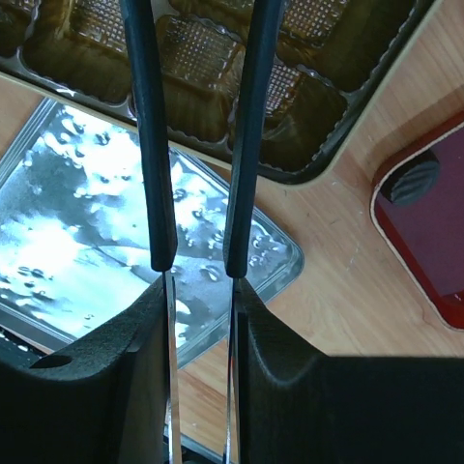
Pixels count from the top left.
Query: are my fingertips left of the shiny silver tray seen at [43, 260]? (yes/no)
Result: no
Query: Would the fingertips overshoot the shiny silver tray seen at [43, 260] if the gripper advanced 34 millimetres? (yes/no)
Result: no
